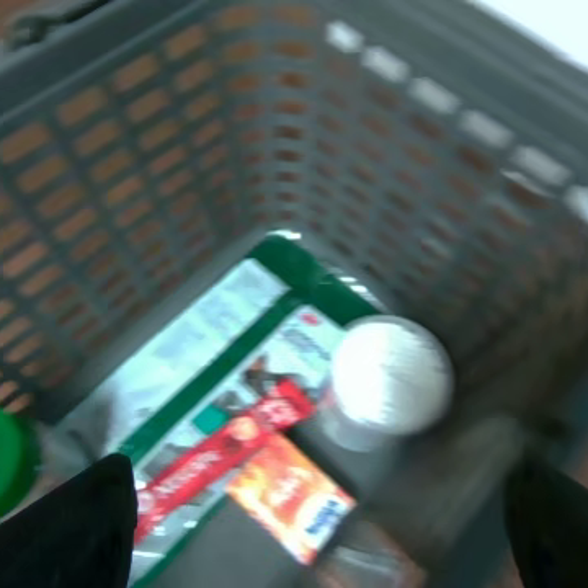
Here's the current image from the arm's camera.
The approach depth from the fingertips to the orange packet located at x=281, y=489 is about 19.4 cm.
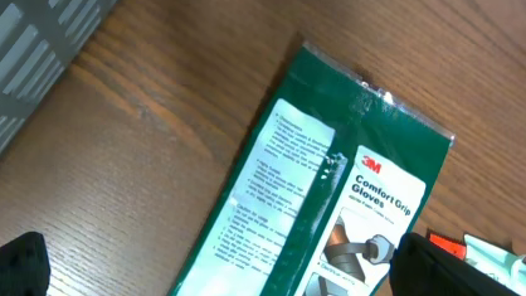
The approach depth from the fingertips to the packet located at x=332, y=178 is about 16.6 cm.
